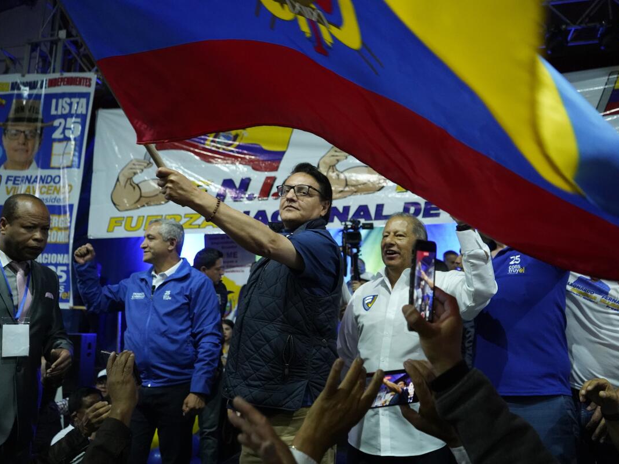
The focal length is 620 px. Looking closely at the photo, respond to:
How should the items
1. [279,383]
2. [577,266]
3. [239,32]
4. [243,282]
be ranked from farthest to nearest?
[243,282], [279,383], [239,32], [577,266]

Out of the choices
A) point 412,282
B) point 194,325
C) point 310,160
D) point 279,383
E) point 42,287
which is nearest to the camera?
point 412,282

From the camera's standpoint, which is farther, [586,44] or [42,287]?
[586,44]

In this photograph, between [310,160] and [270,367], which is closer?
[270,367]

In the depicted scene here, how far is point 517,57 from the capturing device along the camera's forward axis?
1.42 m

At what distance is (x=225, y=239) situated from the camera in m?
8.51

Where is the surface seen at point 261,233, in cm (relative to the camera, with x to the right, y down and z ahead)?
(-18, 1, 234)

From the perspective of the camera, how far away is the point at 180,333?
4284 mm

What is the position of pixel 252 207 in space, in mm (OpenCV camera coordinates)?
(-651, -275, 7031)

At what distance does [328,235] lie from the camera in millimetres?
2842

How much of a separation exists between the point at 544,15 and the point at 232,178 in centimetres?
599

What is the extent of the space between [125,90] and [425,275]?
1568mm

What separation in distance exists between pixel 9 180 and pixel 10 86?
4.18 feet

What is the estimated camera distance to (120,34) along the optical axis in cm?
228

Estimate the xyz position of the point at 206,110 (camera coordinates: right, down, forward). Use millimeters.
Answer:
(-381, -451, 2281)

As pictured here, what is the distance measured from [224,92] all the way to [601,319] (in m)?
2.52

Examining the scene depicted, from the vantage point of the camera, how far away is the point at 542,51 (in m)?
1.38

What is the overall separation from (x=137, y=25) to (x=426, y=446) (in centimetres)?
223

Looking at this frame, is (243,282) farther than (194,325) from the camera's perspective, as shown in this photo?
Yes

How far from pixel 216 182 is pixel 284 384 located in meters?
4.82

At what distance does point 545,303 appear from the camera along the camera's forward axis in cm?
300

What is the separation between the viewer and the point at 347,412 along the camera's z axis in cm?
127

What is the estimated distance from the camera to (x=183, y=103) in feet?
7.52
